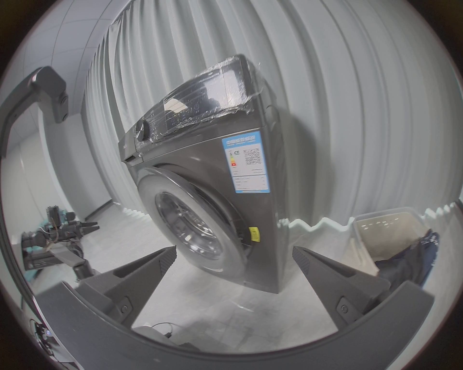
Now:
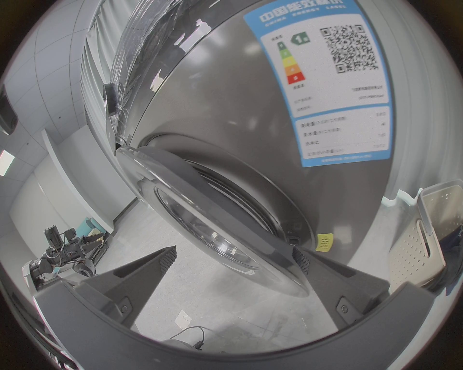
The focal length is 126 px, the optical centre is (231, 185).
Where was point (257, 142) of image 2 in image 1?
[220, 181]
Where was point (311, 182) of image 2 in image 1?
[240, 199]
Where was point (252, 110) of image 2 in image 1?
[219, 171]
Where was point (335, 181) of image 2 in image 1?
[249, 199]
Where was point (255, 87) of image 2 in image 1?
[221, 164]
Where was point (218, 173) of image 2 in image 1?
[202, 191]
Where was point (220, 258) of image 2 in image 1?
[193, 254]
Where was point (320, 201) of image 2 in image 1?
[245, 208]
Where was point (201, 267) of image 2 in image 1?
[173, 271]
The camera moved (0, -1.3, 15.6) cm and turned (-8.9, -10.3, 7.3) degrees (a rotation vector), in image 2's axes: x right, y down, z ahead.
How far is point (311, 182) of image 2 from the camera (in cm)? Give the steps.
In image 1: (240, 199)
Lens distortion: too large to triangulate
Depth by eye ~ 9.1 cm
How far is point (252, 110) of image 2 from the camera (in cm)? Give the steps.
In image 1: (219, 171)
Lens distortion: too large to triangulate
Depth by eye ~ 7.6 cm
